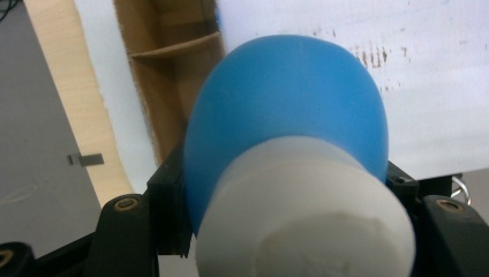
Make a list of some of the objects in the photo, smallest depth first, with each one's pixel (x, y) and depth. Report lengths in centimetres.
1. cardboard box: [172, 47]; 25.8 cm
2. cardboard box: [428, 61]; 41.9 cm

